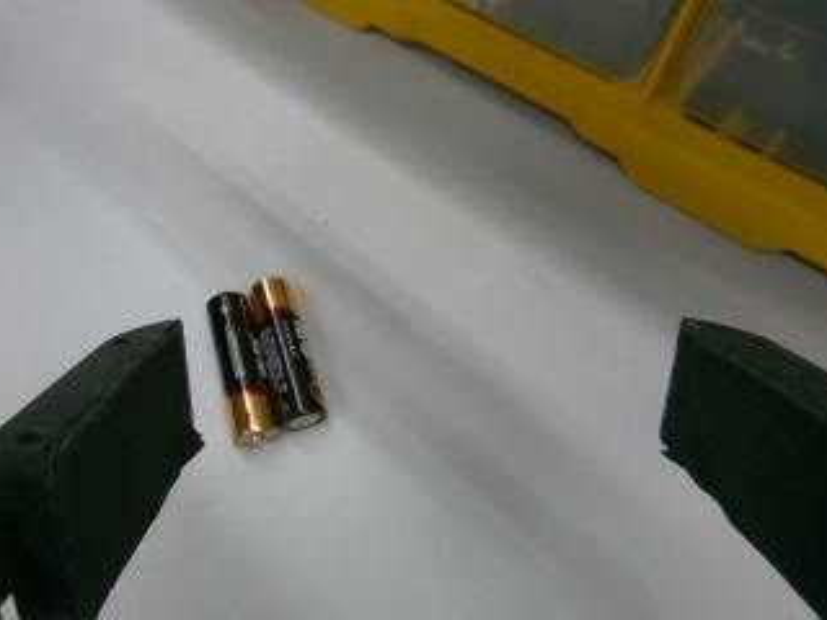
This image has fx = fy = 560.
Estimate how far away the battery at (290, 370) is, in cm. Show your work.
Physical span ≈ 5.0 cm
Opposite edges: (264, 279), (307, 428)
Span in the image = √((307 - 264)² + (428 - 279)²) = 155 px
Distance = focal length × physical span / span in the image = 560 × 5.0 / 155 = 18.1 cm
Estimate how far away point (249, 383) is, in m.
0.17
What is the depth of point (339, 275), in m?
0.20
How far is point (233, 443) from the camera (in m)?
0.17
